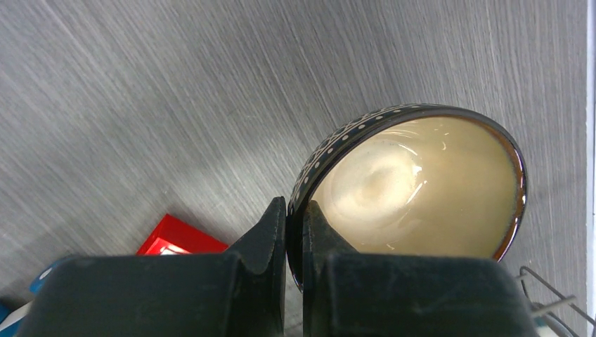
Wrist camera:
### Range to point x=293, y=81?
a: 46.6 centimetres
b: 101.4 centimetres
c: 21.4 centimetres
c: 21.4 centimetres

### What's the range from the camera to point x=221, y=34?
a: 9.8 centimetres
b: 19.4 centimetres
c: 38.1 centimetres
b: 19.4 centimetres

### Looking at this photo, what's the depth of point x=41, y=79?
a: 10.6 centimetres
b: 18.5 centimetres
b: 18.5 centimetres

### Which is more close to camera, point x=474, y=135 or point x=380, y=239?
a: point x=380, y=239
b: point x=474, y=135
b: point x=474, y=135

